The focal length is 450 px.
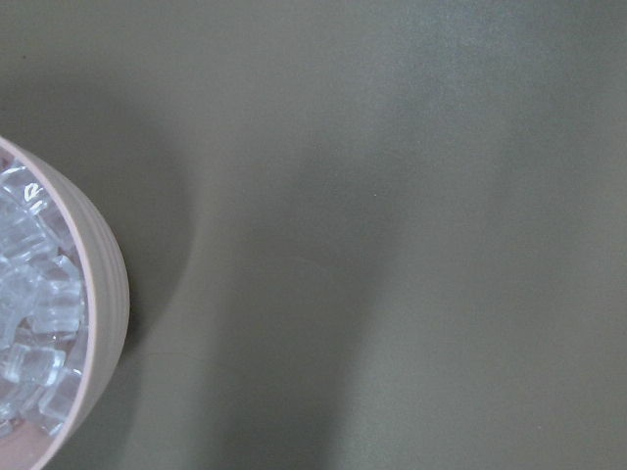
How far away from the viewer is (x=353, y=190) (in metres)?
0.291

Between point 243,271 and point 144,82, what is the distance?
14.6 cm

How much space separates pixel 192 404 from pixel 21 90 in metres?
0.251

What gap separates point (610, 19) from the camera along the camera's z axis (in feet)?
0.895

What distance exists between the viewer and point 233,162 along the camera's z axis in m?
0.301

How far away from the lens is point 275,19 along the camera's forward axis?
11.73 inches

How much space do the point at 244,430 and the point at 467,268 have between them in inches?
7.05

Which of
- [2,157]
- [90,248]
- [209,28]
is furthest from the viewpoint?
[209,28]

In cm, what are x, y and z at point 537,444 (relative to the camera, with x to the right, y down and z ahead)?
(13.6, 12.9, 27.7)

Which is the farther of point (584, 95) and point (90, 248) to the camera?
point (584, 95)

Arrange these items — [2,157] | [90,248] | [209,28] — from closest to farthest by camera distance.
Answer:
[90,248], [2,157], [209,28]

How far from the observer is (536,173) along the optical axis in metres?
0.278

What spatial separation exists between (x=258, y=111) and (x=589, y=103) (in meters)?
0.205

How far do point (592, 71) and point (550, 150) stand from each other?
0.053 meters

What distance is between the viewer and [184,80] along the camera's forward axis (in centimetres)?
30.5

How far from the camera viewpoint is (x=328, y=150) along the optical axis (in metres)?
0.293

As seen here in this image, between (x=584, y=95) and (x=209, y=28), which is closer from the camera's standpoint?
(x=584, y=95)

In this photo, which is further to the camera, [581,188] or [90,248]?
[581,188]

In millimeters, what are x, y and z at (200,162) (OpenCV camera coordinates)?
(-77, -48, 304)

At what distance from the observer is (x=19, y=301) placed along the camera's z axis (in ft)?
0.837

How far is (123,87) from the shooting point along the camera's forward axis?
311 millimetres

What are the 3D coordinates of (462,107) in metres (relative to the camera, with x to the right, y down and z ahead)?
(0.093, -0.079, 0.283)
